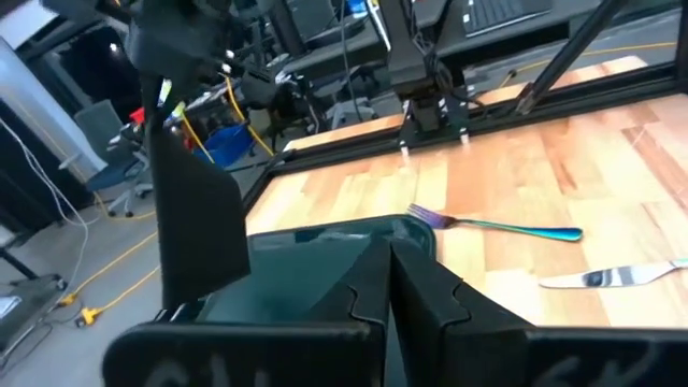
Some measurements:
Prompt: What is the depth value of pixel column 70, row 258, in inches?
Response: About 147.3 in.

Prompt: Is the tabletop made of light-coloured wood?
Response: Yes, the tabletop is light-coloured wood.

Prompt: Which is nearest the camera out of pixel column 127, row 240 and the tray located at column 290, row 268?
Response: The tray located at column 290, row 268, by the look of it.

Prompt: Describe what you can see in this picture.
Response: A robot gripper is over a dark green tray on a light wooden table, with cutlery lying nearby and a cluttered workspace in the background.

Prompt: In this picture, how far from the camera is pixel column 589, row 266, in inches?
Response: That's 13.4 in.

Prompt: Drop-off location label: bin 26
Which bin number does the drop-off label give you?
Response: The label gives bin 26.

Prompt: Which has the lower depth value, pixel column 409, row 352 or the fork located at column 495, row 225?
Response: Closer: pixel column 409, row 352

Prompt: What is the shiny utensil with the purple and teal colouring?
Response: A fork.

